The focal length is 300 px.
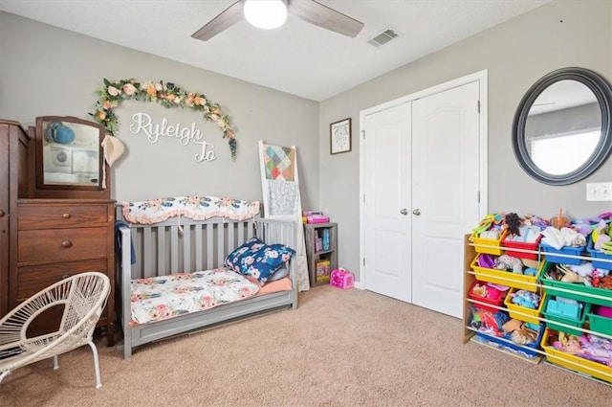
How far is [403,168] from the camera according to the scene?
10.1ft

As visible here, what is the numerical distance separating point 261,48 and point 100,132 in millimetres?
1566

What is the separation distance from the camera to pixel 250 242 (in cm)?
310

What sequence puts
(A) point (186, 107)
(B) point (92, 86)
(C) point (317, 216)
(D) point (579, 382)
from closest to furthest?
1. (D) point (579, 382)
2. (B) point (92, 86)
3. (A) point (186, 107)
4. (C) point (317, 216)

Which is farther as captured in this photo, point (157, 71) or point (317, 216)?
point (317, 216)

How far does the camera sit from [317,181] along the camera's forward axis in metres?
4.10

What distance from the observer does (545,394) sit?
5.18 ft

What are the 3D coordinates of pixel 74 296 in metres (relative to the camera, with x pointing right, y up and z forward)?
(-1.40, -0.56, 1.79)

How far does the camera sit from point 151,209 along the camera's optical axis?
2711 mm

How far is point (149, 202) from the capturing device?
271cm

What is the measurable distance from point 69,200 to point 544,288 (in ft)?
10.2

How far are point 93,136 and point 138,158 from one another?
14.6 inches

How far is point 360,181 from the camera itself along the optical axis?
3.53 meters

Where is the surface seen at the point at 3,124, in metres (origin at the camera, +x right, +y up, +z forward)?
(-1.78, 0.47, 1.74)

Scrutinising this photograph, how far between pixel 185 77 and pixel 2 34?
1.29m

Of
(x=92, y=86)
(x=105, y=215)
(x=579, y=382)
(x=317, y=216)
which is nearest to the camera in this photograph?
(x=579, y=382)

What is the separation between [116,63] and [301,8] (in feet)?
6.14

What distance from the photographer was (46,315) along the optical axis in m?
1.87

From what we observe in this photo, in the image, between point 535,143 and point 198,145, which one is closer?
point 535,143

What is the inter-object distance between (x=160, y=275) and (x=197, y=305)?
0.83 metres

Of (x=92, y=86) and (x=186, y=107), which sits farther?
(x=186, y=107)

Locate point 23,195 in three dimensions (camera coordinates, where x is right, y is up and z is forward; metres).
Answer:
(-2.00, 0.05, 2.10)

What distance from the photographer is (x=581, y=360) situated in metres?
1.70
